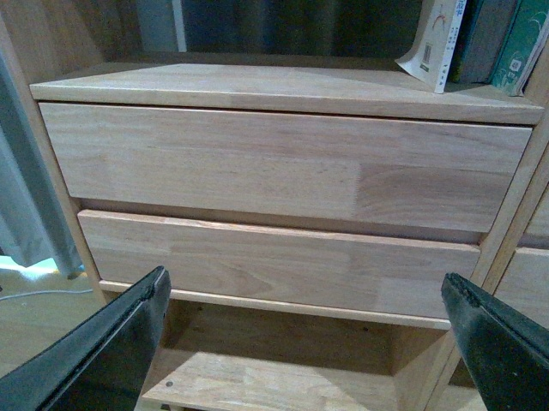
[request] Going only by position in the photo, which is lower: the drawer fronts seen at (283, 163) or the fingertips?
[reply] the fingertips
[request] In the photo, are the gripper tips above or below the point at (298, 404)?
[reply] above
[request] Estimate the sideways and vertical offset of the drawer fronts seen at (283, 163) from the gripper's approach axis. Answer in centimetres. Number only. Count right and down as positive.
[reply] 0.2, 8.2
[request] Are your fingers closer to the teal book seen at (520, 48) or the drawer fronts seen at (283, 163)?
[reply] drawer fronts
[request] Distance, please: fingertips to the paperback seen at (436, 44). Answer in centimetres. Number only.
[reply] 39.0
